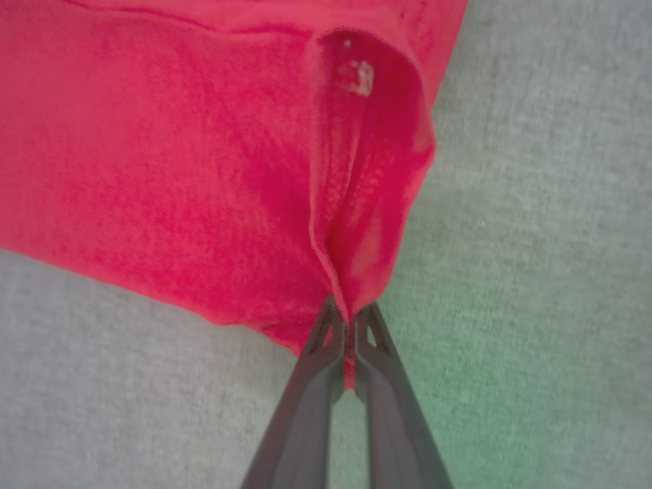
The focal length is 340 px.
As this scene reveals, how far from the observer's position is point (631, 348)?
95 mm

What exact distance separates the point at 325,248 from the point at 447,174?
0.138 ft

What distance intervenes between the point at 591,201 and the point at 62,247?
157 millimetres

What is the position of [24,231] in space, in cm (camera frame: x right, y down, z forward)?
(-9.0, -0.4, 10.2)

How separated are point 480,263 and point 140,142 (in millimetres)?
104

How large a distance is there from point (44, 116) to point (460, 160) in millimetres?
121

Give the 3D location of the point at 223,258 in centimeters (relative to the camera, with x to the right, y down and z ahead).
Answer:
(-2.9, 0.4, 9.6)

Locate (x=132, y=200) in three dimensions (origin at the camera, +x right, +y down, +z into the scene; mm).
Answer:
(-55, -12, 98)

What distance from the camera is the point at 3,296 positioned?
0.111m

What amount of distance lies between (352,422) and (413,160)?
3.18 inches

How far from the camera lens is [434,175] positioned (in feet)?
0.315

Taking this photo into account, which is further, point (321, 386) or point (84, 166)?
point (84, 166)

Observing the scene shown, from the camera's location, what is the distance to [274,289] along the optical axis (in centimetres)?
9.5

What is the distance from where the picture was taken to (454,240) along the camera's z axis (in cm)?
9.7

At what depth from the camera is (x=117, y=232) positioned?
0.099 metres

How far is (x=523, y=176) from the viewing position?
9.5 cm

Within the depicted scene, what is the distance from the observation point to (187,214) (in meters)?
0.097

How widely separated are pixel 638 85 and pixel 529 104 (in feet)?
0.116

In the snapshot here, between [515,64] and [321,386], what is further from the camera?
[515,64]

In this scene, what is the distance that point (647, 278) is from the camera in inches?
3.70
